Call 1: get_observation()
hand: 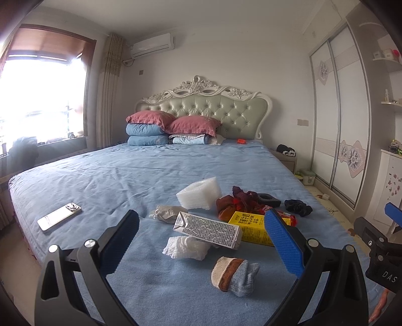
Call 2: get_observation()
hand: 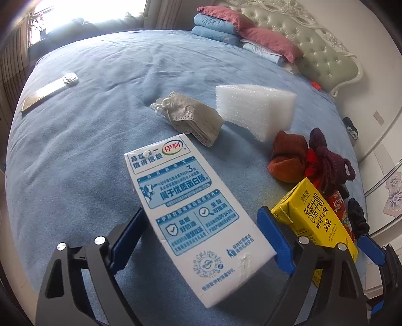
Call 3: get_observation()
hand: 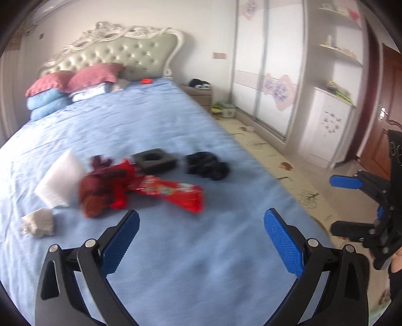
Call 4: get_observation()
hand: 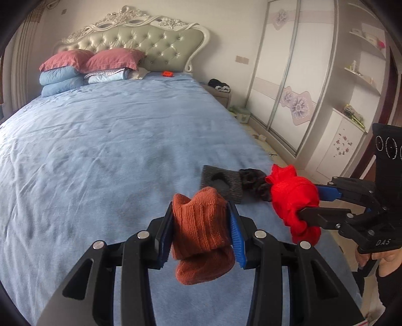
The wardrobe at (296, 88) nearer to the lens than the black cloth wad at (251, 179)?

no

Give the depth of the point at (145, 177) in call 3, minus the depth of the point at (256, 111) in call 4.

-169.7cm

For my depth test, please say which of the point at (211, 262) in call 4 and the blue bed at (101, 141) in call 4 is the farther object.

the blue bed at (101, 141) in call 4

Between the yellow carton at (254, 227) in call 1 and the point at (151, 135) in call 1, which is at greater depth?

the point at (151, 135) in call 1

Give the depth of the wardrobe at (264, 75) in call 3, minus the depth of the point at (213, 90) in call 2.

110.9cm

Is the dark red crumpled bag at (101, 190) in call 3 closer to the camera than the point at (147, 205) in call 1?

yes

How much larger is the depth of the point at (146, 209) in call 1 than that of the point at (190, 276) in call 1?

20.8cm

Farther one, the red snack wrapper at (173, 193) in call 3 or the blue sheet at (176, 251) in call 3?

the red snack wrapper

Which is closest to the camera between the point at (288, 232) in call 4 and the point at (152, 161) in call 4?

the point at (288, 232) in call 4

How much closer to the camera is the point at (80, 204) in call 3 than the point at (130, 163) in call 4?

8.1cm

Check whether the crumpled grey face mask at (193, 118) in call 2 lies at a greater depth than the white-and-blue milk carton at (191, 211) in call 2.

yes

